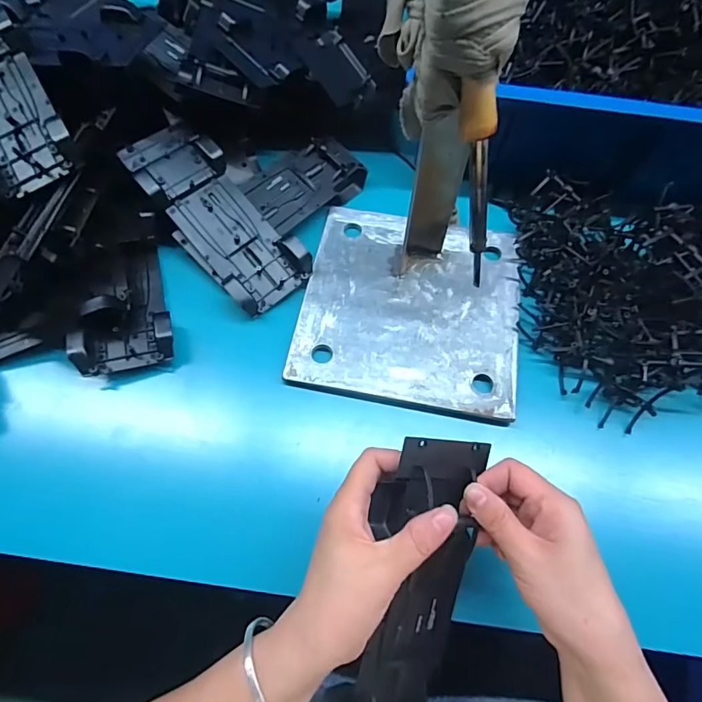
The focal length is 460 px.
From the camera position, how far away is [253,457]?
14.51 inches

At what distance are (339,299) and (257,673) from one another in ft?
0.938

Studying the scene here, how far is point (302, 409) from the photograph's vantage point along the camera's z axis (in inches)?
15.09

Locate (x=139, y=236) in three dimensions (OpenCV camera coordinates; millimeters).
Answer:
(-196, -106, 429)

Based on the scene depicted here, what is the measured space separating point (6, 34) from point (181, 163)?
0.534 feet

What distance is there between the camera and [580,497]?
365 mm

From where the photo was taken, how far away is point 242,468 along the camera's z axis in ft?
1.206

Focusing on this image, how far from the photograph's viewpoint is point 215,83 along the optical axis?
406 mm

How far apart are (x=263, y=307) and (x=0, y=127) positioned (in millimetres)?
257

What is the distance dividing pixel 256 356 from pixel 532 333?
244 mm

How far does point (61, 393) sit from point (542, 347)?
41.3cm

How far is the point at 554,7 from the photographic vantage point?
44.6cm

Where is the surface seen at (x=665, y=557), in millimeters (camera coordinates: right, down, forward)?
(249, 164, 366)

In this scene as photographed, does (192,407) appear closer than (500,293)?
Yes

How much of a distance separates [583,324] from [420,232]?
16.3cm

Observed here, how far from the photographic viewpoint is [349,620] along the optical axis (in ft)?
0.755

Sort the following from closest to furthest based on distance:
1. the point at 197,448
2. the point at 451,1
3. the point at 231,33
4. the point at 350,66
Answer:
1. the point at 451,1
2. the point at 197,448
3. the point at 231,33
4. the point at 350,66

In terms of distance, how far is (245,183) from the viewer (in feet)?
1.475

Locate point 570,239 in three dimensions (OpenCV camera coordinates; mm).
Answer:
(198, -100, 416)

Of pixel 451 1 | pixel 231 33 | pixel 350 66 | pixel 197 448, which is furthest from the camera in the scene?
pixel 350 66

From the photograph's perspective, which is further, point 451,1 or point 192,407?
point 192,407

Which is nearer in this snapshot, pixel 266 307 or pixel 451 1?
pixel 451 1

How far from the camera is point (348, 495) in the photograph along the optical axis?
253 millimetres
